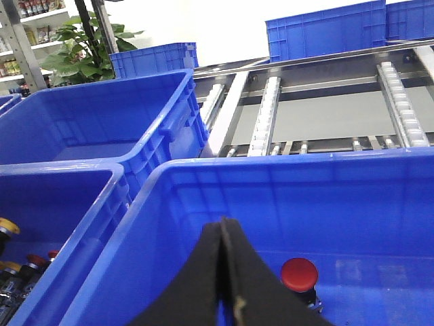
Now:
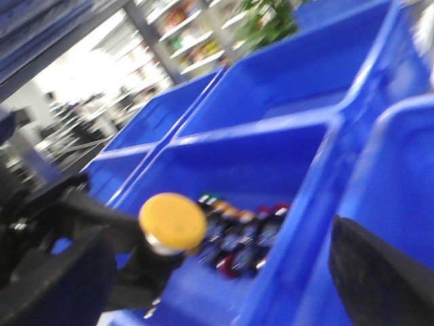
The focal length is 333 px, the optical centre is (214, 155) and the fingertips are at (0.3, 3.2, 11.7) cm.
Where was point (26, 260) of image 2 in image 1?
out of view
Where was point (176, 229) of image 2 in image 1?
out of view
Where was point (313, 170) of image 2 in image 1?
[88, 216]
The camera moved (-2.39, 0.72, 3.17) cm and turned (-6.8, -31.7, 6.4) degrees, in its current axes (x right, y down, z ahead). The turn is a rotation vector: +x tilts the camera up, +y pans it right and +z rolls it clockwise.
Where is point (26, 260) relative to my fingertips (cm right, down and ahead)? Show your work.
Same point in image 1: out of view, so can't triangulate
Depth by eye ≈ 19.1 cm
Right of the camera = (x - centre x) × depth / focal length = (26 - 214) × 19.1 / 333 = -10.8 cm
Down from the camera = (y - centre y) × depth / focal length = (260 - 155) × 19.1 / 333 = 6.0 cm
From the fingertips = (right, down, depth) - fingertips = (-10.8, 6.0, 19.1) - (0.3, 3.2, 11.7) = (-11.1, 2.8, 7.4) cm
Between the fingers? no
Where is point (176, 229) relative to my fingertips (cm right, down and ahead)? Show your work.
Same point in image 1: out of view, so can't triangulate
Depth by eye ≈ 18.6 cm
Right of the camera = (x - centre x) × depth / focal length = (176 - 214) × 18.6 / 333 = -2.1 cm
Down from the camera = (y - centre y) × depth / focal length = (229 - 155) × 18.6 / 333 = 4.1 cm
From the fingertips = (right, down, depth) - fingertips = (-2.1, 4.1, 18.6) - (0.3, 3.2, 11.7) = (-2.4, 0.9, 6.9) cm
Between the fingers? no
